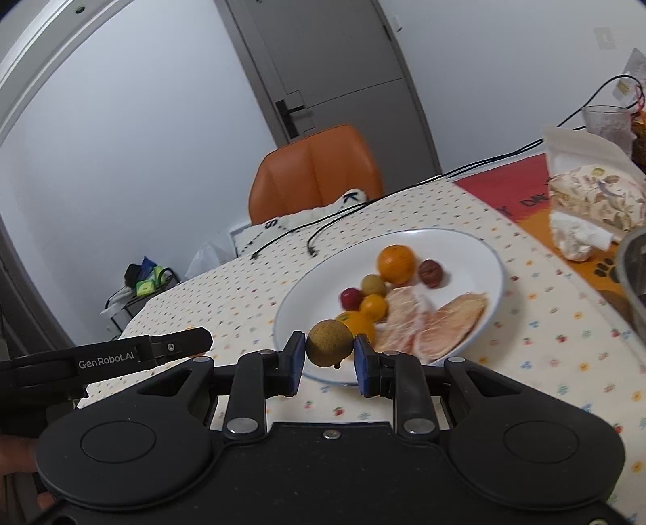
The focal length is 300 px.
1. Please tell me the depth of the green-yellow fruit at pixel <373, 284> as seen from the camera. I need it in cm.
It's about 28.9 cm away.
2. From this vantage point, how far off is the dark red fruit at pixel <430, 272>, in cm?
27.4 cm from the camera.
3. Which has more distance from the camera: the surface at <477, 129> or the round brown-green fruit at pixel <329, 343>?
The surface at <477, 129>, I'd say.
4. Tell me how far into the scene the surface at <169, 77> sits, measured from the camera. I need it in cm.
The surface at <169, 77> sits about 136.1 cm away.
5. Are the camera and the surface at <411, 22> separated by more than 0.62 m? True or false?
true
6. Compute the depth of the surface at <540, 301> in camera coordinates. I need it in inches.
Looks like 8.3 in.
